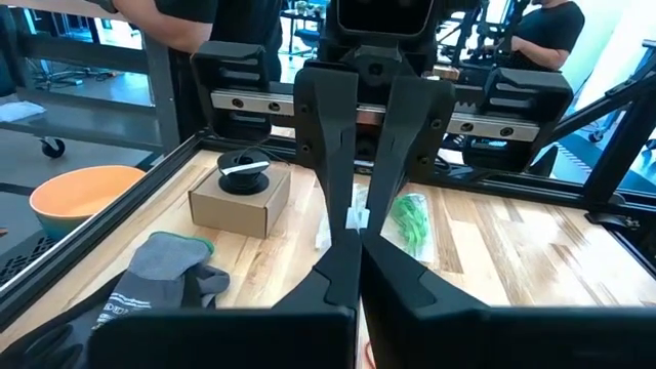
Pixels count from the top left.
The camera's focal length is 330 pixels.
[request] Need to know the nearer one: the spot at pixel column 95, row 88 or the spot at pixel column 99, row 159. Answer in a sentence.
[reply] The spot at pixel column 99, row 159 is nearer the lens.
[request] Estimate how far from the lens the spot at pixel column 516, row 23 is. Answer in a sentence.
[reply] The camera is 2.1m from the spot at pixel column 516, row 23.
[request] Which object has the greater depth, the spot at pixel column 119, row 177 or the spot at pixel column 22, row 193? Answer in a sentence.
[reply] The farther one is the spot at pixel column 22, row 193.
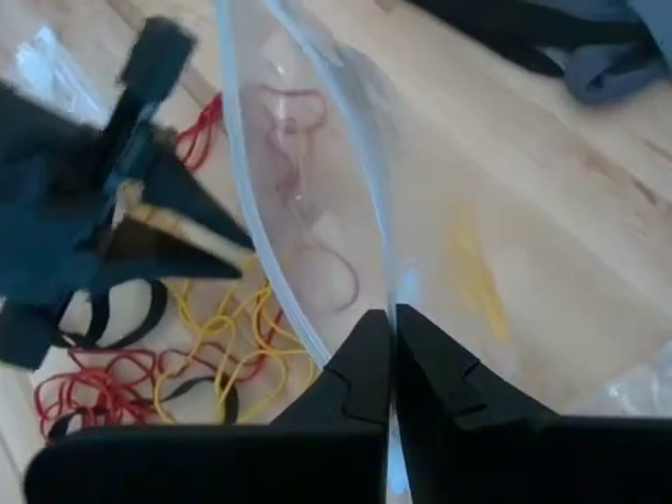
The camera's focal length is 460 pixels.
[request] Estimate how far from the lens the spot at pixel column 413, row 76 is. Answer in a sentence.
[reply] The camera is 0.3m from the spot at pixel column 413, row 76.
[request] Which object has the greater depth, the spot at pixel column 427, row 100 or the spot at pixel column 10, row 45? Answer in a sentence.
[reply] The farther one is the spot at pixel column 10, row 45.
